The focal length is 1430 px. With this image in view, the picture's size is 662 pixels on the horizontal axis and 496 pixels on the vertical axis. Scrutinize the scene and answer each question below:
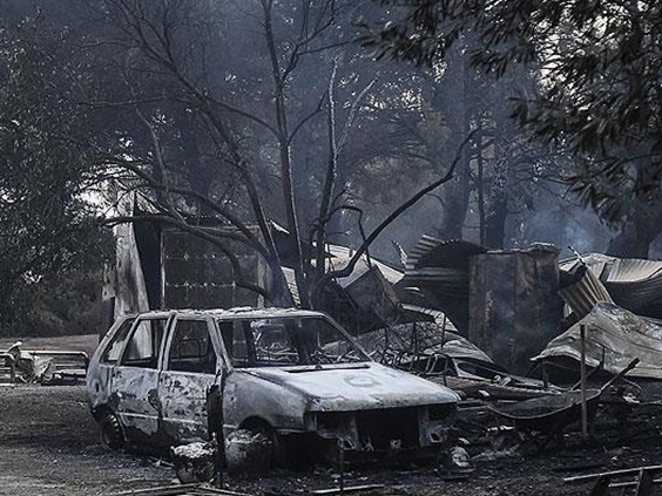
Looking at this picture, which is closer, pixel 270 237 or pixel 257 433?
pixel 257 433

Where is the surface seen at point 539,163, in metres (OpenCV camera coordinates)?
(6.38, -2.59, 43.60)

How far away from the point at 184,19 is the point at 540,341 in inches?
376

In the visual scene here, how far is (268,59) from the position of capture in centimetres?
4367

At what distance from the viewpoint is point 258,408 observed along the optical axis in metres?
12.0

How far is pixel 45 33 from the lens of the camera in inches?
1325

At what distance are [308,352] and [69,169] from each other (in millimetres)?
14413

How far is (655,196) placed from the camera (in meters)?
10.3

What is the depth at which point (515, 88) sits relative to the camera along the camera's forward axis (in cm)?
4480

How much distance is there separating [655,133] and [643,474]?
294 centimetres

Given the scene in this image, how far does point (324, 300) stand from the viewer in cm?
2512

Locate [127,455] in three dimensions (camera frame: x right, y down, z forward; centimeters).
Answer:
(-202, 206, 1433)

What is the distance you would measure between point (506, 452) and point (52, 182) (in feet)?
49.8

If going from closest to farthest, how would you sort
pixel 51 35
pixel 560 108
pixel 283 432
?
pixel 560 108, pixel 283 432, pixel 51 35

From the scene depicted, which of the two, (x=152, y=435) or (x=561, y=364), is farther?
(x=561, y=364)

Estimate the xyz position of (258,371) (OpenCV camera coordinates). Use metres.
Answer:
(-0.62, 1.06, 12.40)

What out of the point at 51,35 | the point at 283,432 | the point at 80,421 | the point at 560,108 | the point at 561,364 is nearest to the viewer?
the point at 560,108

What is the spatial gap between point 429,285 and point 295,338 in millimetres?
17507

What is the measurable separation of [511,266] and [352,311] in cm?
363

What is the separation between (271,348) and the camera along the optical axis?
13.2 metres

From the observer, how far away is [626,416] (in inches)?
575

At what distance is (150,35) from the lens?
129 ft

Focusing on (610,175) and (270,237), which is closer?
(610,175)
